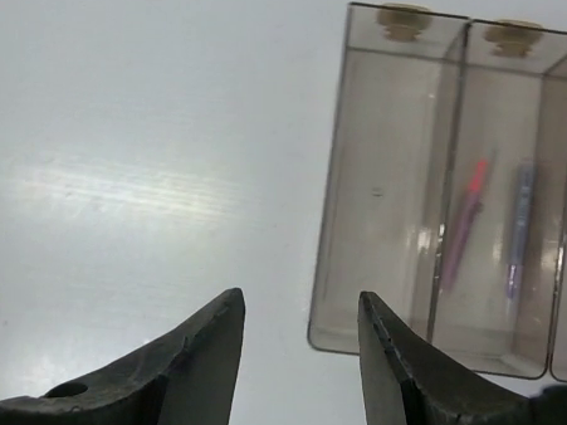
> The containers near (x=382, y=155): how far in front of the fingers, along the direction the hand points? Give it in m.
0.213
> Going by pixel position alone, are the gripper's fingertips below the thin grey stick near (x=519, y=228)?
yes
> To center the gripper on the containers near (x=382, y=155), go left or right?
right
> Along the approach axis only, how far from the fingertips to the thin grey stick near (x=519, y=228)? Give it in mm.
170
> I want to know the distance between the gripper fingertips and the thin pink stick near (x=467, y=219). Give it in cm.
26.2
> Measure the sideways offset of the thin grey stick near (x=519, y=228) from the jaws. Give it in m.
right 0.160
